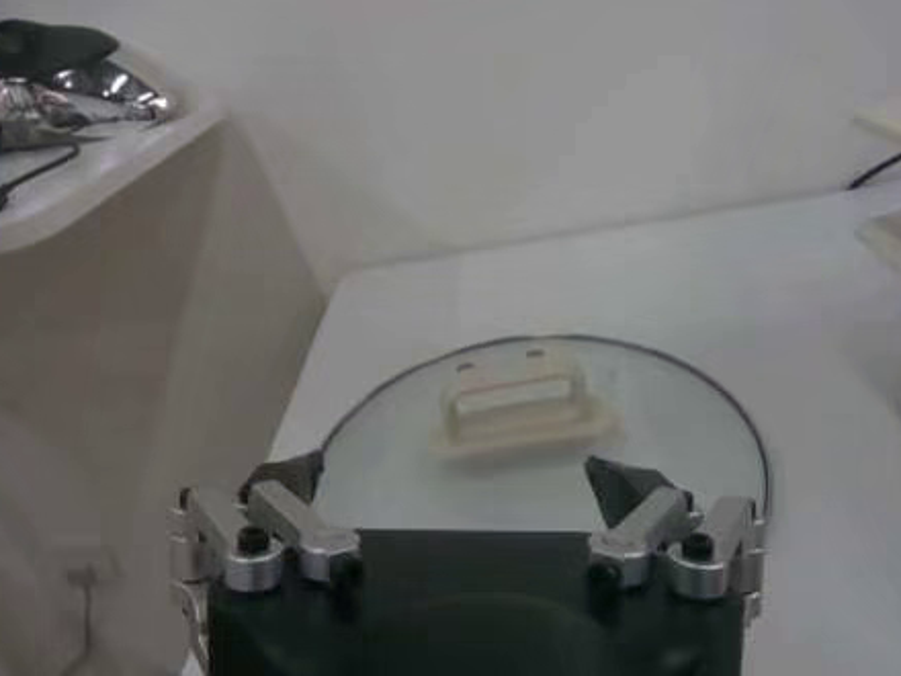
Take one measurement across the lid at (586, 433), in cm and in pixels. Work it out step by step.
Physical size ~ 28.2 cm
Edge pixels: (332, 433), (756, 433)
Size in pixels = 756 - 332 = 424 px
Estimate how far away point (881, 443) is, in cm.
38.2
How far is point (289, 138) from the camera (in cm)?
69.0
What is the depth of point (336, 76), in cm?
65.9
